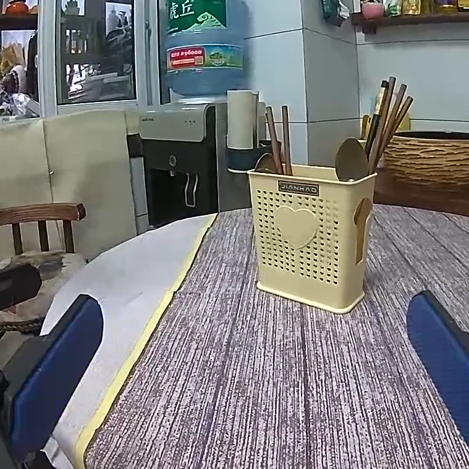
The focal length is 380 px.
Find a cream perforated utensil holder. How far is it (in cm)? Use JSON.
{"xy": [309, 218], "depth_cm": 41.2}
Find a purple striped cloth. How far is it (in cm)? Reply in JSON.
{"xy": [282, 444], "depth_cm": 23.0}
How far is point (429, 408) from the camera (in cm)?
24.5
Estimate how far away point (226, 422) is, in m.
0.255
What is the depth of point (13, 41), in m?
1.007
